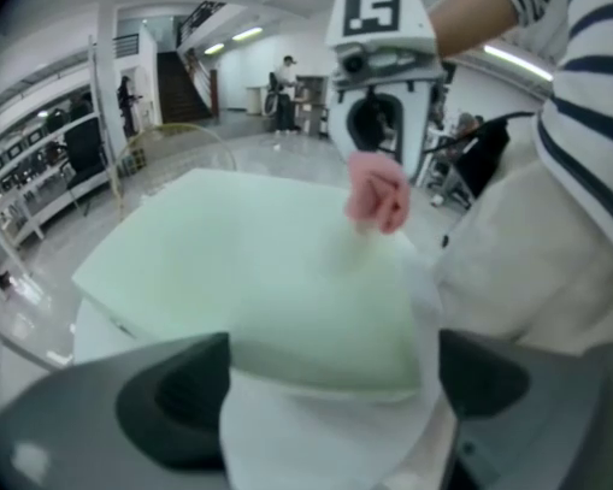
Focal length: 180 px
1. What is the distance between pixel [230, 316] and the board @ [253, 279], measured point to point, in inches? Number only.
1.2
2. Let me know the depth of the board @ [253, 279]. Measure in inches. Number only.
5.3
3. distance camera pixel [319, 128]
Measure in inches. Number only.
134.7
4. Estimate the distance that separates pixel [199, 328] and pixel [382, 198]. Measure in inches. Number only.
6.5
5. Give me the range from the camera to pixel [182, 179]. Measure in inches. Number only.
10.1
